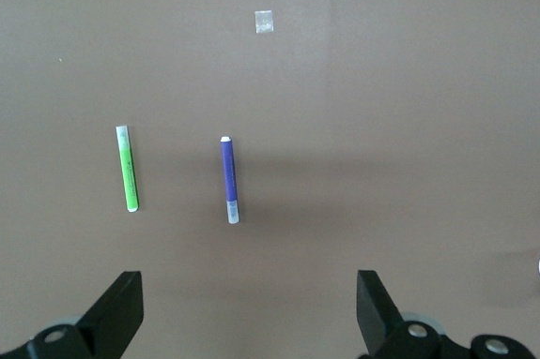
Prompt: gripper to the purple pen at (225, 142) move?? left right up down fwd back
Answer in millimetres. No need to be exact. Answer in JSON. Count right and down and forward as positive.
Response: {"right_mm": -60, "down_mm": -29, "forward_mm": 374}

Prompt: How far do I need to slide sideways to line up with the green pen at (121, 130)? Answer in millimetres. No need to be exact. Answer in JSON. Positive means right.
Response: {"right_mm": -215}

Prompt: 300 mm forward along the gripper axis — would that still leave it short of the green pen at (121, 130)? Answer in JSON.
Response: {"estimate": true}

